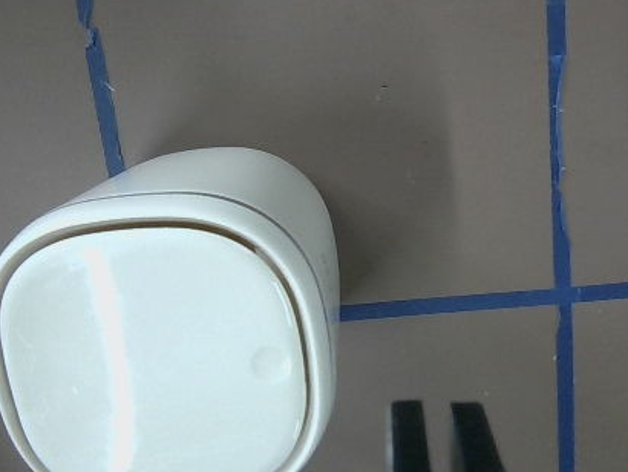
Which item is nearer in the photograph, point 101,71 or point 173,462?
point 173,462

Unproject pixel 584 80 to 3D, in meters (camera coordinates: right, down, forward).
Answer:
(0.143, -0.082, 0.359)

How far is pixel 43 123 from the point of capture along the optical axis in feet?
1.30

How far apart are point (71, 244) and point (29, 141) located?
0.16 m

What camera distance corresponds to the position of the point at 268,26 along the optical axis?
367mm

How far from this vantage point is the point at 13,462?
0.47 metres

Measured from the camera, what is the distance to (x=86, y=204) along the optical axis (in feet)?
0.90

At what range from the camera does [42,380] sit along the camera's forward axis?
0.29 meters

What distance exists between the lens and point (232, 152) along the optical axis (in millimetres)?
374

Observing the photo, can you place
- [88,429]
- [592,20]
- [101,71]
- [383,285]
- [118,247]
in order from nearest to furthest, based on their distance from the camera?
[118,247] → [88,429] → [592,20] → [101,71] → [383,285]

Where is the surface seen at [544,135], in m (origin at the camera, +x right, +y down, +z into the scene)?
(0.125, -0.054, 0.371)

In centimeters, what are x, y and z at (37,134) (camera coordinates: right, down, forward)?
(-14.9, -5.6, 39.8)

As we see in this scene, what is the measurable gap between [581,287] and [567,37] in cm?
14.2

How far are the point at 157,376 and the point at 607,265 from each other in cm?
25.4

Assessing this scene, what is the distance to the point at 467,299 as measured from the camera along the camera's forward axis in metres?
0.41

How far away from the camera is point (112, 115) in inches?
15.38

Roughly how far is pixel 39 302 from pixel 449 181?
0.21 metres

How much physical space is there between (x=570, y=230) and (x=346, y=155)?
0.13 meters

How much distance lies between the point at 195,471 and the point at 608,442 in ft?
0.87

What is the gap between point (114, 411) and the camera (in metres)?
0.29

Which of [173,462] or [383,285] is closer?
[173,462]

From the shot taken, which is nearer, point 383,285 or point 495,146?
point 495,146

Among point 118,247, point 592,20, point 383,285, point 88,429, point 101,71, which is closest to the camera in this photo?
point 118,247
